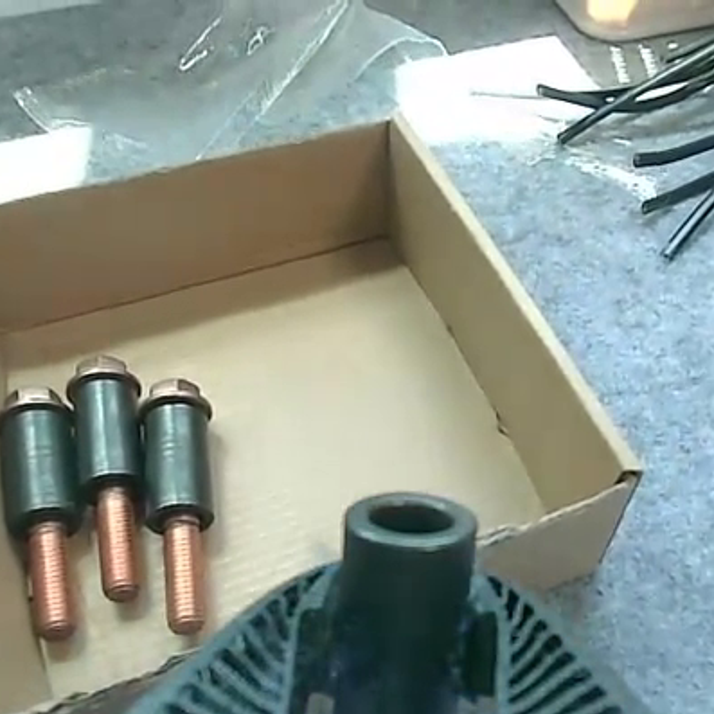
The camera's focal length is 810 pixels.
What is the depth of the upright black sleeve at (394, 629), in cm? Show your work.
Actual span ≈ 1.9 cm
Endpoints: (331, 621), (461, 638)
Span in pixels = √((461 − 331)² + (638 − 621)²) = 131 px
Depth = focal length × actual span / span in pixels = 810 × 1.9 / 131 = 11.7 cm
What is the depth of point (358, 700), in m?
0.119
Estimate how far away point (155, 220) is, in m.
0.259
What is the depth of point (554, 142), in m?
0.349
